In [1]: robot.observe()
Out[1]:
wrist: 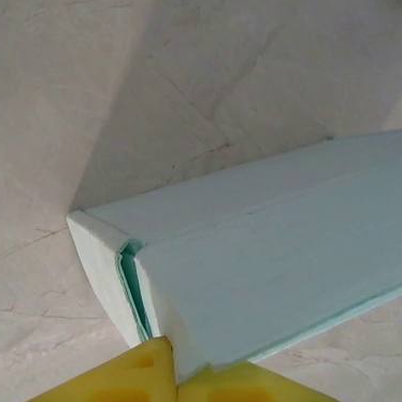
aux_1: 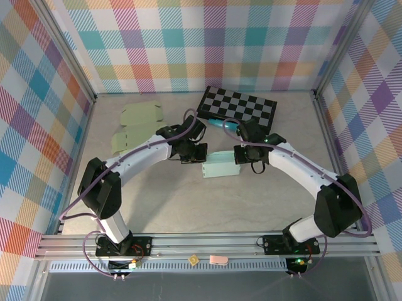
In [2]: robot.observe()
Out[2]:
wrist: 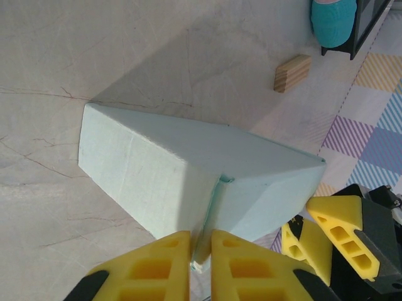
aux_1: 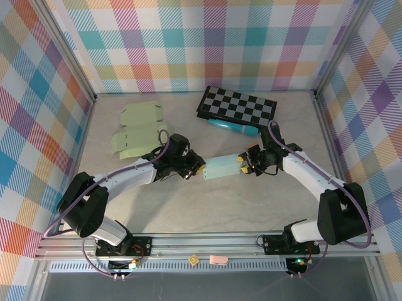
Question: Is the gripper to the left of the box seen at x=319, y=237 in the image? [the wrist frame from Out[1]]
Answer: Yes

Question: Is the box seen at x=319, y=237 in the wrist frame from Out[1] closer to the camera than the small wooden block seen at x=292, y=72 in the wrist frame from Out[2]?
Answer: Yes

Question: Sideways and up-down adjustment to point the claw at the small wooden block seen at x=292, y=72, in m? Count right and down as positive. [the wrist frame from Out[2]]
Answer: 0.111, -0.029

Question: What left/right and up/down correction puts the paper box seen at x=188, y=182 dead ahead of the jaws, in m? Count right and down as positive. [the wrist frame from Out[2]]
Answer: -0.004, -0.020

